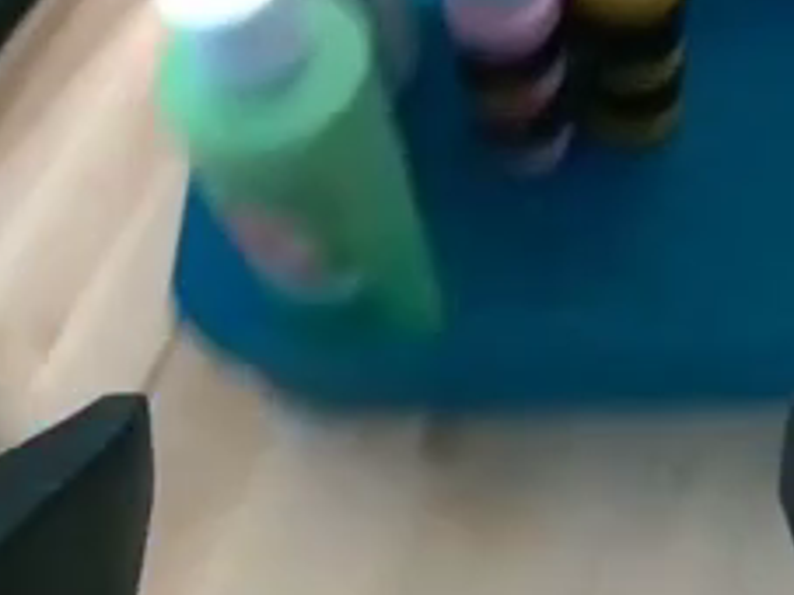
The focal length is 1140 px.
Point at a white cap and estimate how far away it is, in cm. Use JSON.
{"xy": [229, 8], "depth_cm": 22.2}
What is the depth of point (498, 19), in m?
0.322
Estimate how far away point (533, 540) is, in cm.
32.4
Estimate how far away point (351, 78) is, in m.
0.245
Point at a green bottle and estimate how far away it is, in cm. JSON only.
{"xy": [274, 99], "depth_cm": 24.1}
